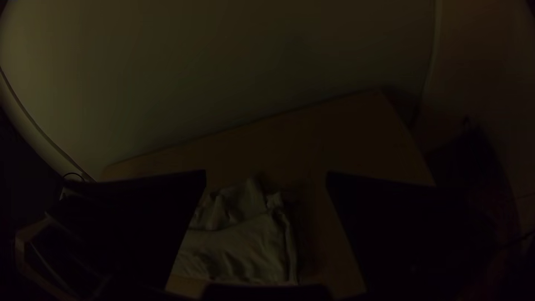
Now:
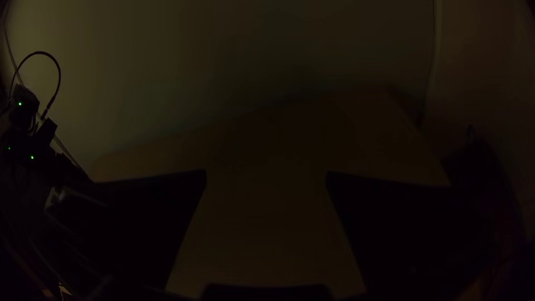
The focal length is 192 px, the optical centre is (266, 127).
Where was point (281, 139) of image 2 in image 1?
[287, 147]
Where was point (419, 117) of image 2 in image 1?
[415, 112]
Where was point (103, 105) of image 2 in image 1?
[107, 118]
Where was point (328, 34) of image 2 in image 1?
[329, 44]
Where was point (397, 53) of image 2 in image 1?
[395, 57]
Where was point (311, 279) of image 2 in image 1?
[318, 273]
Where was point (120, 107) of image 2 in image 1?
[124, 119]
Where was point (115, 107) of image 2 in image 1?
[120, 119]
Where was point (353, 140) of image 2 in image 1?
[352, 149]
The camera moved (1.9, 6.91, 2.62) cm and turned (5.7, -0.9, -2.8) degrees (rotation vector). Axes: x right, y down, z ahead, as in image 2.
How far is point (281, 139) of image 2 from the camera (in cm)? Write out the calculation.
Same point in image 1: (287, 147)
Lens distortion: small
Without the rotation = (287, 147) rotated by (-5.7, 0.9, 2.8) degrees = (289, 168)
Parallax in y = 168 − 139 = 29 px
Pixels from centre = 168 − 127 = 41 px
Depth = (focal length × move down − pixels from centre × move ahead) / parallax = (192 × 6.91 − 41 × 2.62) / 29 = (1326.72 − 107.42) / 29 = 1219.3 / 29 = 42.0 cm
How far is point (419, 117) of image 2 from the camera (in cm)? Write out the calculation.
Same point in image 1: (415, 112)
Lens distortion: too large to triangulate
Depth ≈ 59.3 cm
